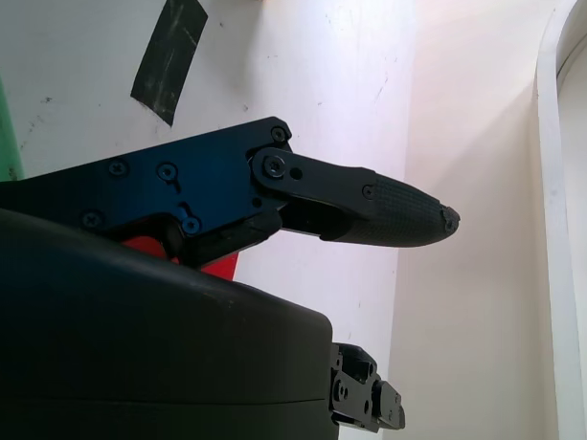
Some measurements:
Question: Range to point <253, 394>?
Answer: Roughly 7 cm.

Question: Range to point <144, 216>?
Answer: Roughly 8 cm.

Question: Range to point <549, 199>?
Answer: Roughly 50 cm.

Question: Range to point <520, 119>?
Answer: Roughly 61 cm.

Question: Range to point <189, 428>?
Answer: Roughly 6 cm.

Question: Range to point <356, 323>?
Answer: Roughly 46 cm.

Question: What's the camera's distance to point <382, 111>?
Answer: Roughly 57 cm.

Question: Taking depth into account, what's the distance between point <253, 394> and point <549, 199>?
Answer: Roughly 56 cm.

